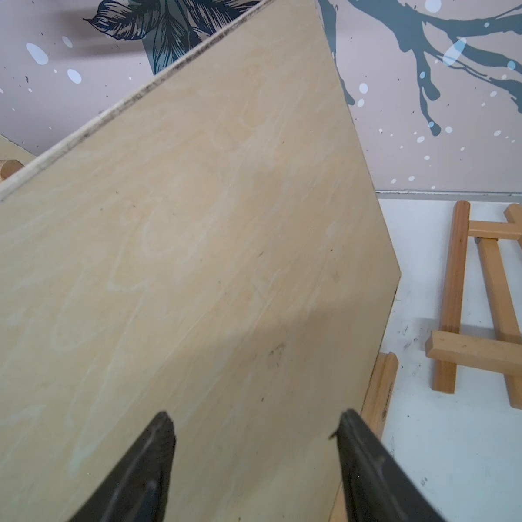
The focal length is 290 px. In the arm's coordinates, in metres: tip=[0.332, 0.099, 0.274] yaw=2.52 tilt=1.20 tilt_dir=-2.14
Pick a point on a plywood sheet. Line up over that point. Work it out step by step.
Plywood sheet: at (178, 274)
Where the gripper would land: (283, 481)
Error right in the image ≈ -0.036 m
Error up in the image ≈ 0.057 m
Image right, in the arm's axes = (cos(yaw), sin(yaw)) = (cos(2.52), sin(2.52)) = (-0.813, 0.582)
Image up, in the arm's axes = (-sin(yaw), cos(yaw)) = (-0.582, -0.813)
Move = error right · image right + error up · image up = -0.036 · (-0.813, 0.582) + 0.057 · (-0.582, -0.813) = (-0.004, -0.067) m
Target = tip + move = (0.332, 0.099) + (-0.004, -0.067) = (0.328, 0.032) m
Distance to move = √((-0.004)² + (-0.067)²) = 0.067 m
Lined up to begin with (within 0.02 m)? 0.067 ≥ 0.02, so no
